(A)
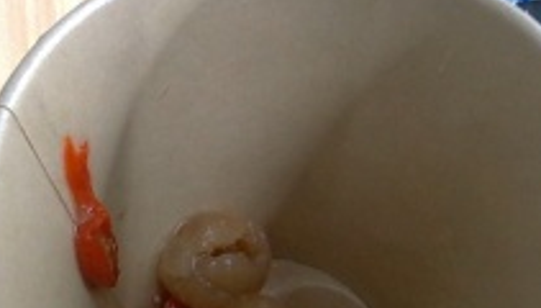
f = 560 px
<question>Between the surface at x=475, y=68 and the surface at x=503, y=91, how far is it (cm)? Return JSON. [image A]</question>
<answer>{"result_cm": 0.6}</answer>
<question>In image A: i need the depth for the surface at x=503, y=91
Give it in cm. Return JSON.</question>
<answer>{"result_cm": 8.7}</answer>
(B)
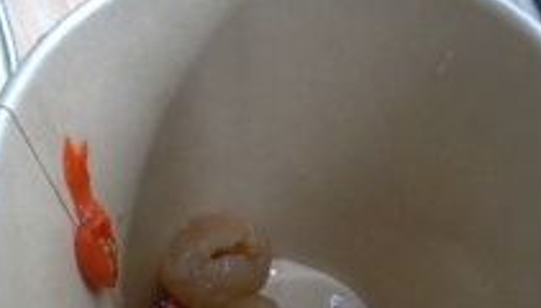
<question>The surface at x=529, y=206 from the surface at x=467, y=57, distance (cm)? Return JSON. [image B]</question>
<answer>{"result_cm": 2.5}</answer>
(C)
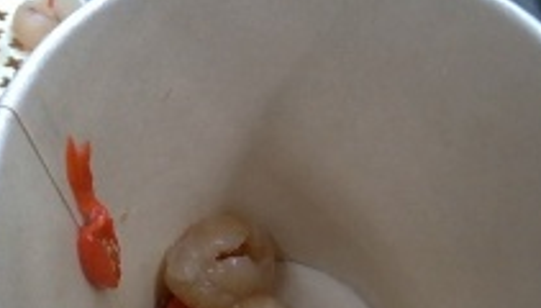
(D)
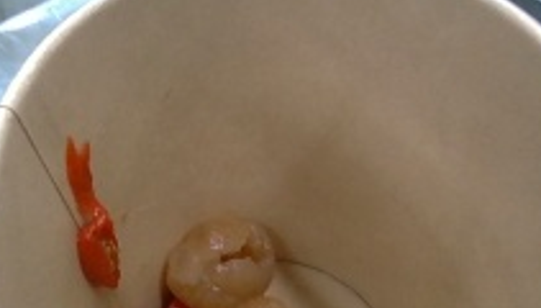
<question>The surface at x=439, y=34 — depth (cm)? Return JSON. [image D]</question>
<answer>{"result_cm": 9.4}</answer>
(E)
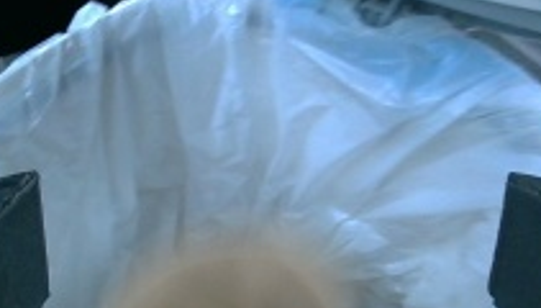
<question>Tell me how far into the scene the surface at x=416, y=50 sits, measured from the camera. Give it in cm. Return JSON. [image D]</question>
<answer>{"result_cm": 9.7}</answer>
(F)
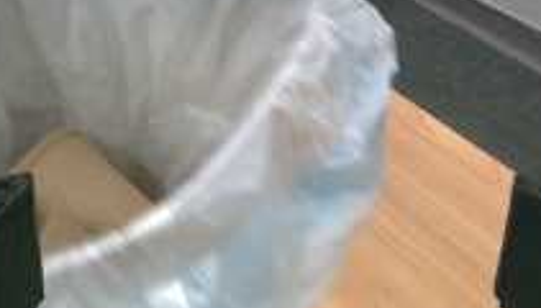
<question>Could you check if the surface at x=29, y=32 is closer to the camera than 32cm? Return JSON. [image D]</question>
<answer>{"result": true}</answer>
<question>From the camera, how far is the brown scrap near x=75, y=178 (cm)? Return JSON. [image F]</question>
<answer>{"result_cm": 31.5}</answer>
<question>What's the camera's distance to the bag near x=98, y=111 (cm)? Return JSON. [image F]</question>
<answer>{"result_cm": 33.3}</answer>
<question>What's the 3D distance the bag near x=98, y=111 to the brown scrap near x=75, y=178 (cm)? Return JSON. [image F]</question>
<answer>{"result_cm": 4.4}</answer>
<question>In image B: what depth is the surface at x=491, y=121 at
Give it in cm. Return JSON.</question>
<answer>{"result_cm": 9.1}</answer>
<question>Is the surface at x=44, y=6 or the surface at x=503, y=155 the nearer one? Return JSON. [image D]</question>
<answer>{"result": "surface at x=503, y=155"}</answer>
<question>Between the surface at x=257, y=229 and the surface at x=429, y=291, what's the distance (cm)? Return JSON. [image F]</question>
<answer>{"result_cm": 27.4}</answer>
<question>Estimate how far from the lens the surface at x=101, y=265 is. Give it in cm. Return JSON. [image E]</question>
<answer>{"result_cm": 26.6}</answer>
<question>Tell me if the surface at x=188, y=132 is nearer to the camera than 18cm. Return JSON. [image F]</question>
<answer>{"result": false}</answer>
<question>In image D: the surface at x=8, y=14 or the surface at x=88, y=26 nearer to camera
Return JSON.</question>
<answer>{"result": "surface at x=88, y=26"}</answer>
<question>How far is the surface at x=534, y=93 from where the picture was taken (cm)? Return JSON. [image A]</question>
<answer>{"result_cm": 8.3}</answer>
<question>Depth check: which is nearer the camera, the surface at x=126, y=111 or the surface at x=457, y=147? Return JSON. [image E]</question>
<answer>{"result": "surface at x=457, y=147"}</answer>
